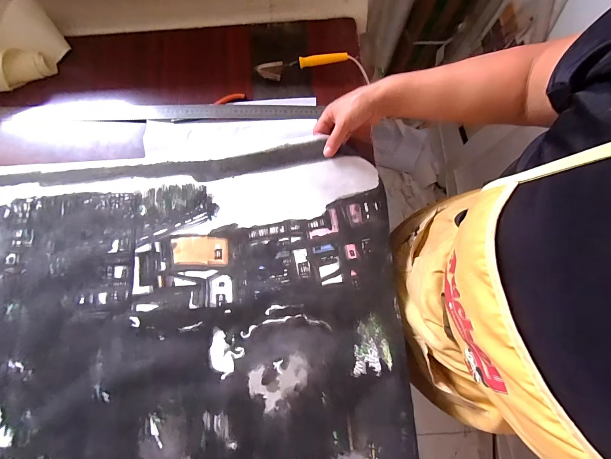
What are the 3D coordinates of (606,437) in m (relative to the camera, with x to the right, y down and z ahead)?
(0.183, 0.127, 0.172)

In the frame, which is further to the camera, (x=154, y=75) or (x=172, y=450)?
(x=154, y=75)

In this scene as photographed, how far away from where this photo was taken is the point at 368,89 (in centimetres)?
42.3

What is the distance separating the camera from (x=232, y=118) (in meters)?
0.562

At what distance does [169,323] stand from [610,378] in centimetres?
53.0

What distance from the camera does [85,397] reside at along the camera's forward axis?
459 mm

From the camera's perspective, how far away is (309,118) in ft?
1.818

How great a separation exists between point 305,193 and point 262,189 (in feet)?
0.278

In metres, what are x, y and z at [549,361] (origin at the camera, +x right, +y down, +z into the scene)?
(0.170, 0.092, 0.196)

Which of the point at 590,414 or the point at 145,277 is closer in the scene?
the point at 590,414

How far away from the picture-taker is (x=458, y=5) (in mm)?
936

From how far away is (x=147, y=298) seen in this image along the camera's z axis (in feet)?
1.629

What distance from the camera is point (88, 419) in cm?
45.1

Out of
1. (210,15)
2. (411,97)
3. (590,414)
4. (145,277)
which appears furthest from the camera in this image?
(210,15)

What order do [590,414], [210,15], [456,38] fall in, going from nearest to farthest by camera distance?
[590,414] < [210,15] < [456,38]

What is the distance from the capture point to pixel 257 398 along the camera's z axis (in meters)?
0.455

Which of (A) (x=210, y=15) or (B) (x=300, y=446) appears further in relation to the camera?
(A) (x=210, y=15)

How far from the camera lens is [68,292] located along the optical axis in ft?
1.635

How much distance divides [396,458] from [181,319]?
1.313 feet

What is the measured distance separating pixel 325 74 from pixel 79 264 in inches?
23.21

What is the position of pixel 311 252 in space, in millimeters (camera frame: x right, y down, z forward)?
(11, 41, 506)

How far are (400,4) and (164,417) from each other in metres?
1.432

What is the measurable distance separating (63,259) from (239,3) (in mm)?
643
